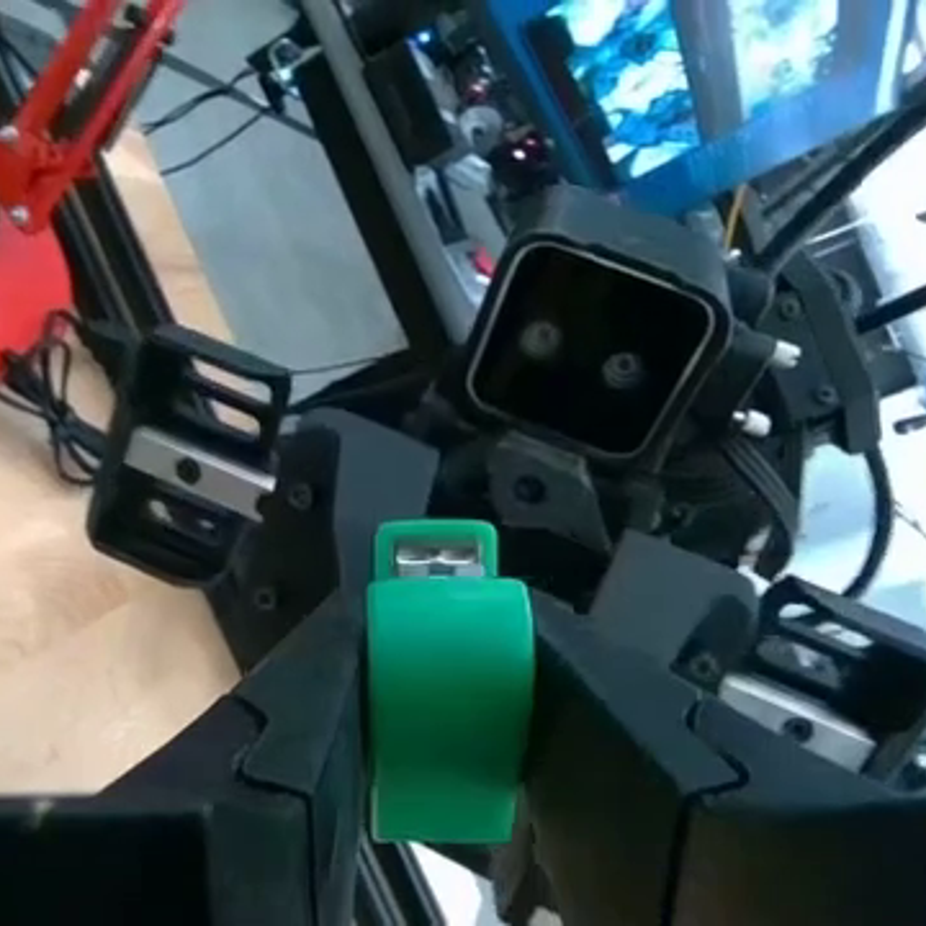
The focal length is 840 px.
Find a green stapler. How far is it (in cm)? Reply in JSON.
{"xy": [443, 682], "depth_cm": 8.9}
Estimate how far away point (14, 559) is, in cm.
39.8
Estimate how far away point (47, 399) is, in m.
0.423
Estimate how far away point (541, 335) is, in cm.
18.0
